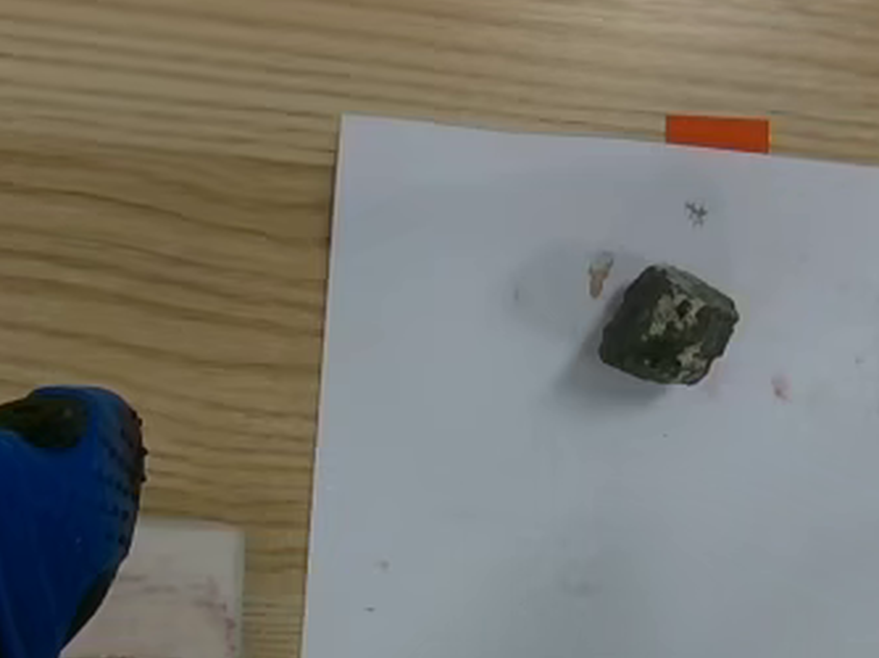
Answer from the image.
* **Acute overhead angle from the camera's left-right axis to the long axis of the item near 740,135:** 1 degree
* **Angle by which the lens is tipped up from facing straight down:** 6 degrees
